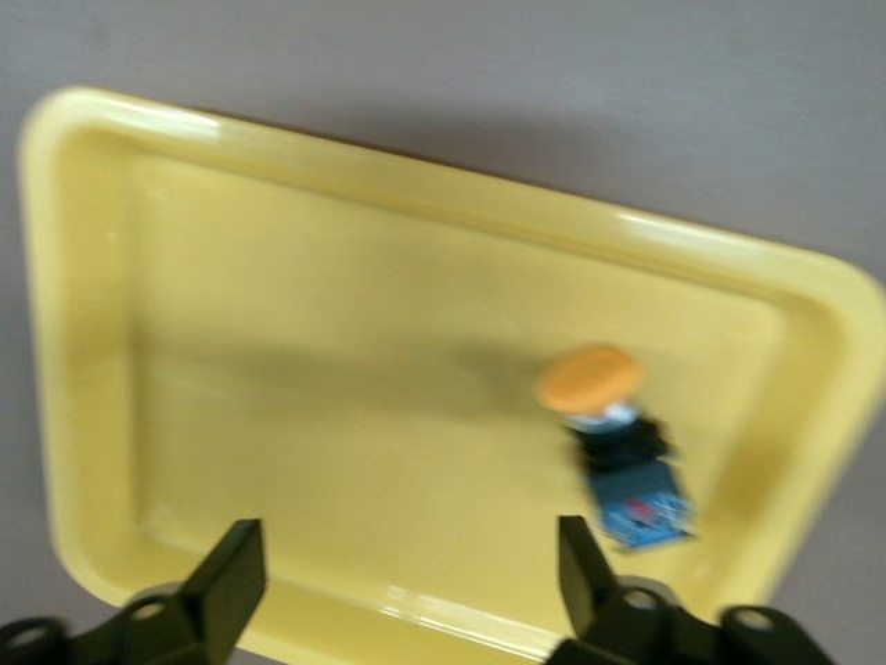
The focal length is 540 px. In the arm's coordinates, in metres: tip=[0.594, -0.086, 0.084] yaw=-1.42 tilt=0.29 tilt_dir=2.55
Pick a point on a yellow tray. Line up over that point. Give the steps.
Yellow tray: pixel (296, 331)
Spot straight below the gripper: (457, 407)
Error right in the picture ≈ -0.074 m
Error up in the picture ≈ 0.032 m
Picture right, in the arm's axes = (cos(yaw), sin(yaw)) = (cos(-1.42), sin(-1.42)) = (0.150, -0.989)
Picture up, in the arm's axes = (-sin(yaw), cos(yaw)) = (0.989, 0.150)
Move = error right * picture right + error up * picture up = -0.074 * (0.150, -0.989) + 0.032 * (0.989, 0.150) = (0.021, 0.078) m
New position = tip + move = (0.594, -0.086) + (0.021, 0.078) = (0.615, -0.008) m
Distance to move = sqrt(0.021^2 + 0.078^2) = 0.081 m
Lined up to begin with (within 0.02 m)? 0.081 >= 0.02, so no
